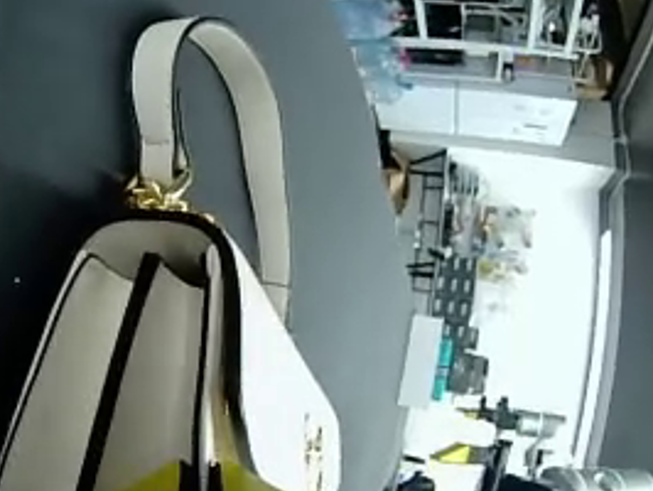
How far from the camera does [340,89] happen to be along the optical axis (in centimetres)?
43.4

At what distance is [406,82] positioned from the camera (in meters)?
4.16

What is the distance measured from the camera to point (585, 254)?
18.506ft

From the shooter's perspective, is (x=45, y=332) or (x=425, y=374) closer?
(x=45, y=332)

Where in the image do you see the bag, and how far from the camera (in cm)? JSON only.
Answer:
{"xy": [153, 364], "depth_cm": 11.4}

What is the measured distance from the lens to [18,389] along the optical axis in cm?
11.8

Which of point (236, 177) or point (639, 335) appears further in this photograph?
point (639, 335)

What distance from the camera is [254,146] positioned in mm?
246

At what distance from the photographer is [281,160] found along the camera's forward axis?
0.835 feet

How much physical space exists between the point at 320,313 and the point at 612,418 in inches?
225.05

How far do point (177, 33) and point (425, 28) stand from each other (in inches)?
173.67

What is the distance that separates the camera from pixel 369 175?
1.983 feet

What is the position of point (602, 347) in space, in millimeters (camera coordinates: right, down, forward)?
(3187, 1043, 5216)

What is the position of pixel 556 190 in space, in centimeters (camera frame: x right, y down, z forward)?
(282.2, -68.6, 587.5)

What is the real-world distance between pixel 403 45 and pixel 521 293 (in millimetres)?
3032

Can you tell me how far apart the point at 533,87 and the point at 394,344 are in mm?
4331

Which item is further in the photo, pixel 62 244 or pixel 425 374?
pixel 425 374

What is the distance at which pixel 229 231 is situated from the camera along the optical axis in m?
0.24
